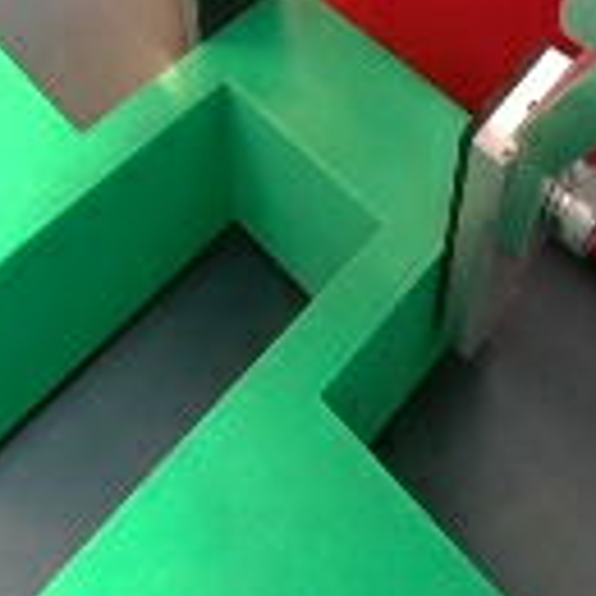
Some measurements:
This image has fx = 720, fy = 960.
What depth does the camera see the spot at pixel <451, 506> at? 13.2 centimeters.
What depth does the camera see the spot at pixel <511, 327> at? 15.2 centimeters.
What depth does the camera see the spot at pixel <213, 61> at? 15.8 centimeters.
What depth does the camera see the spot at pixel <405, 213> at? 13.6 centimeters.
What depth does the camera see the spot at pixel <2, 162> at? 14.3 centimeters.
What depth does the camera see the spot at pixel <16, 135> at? 14.6 centimeters.
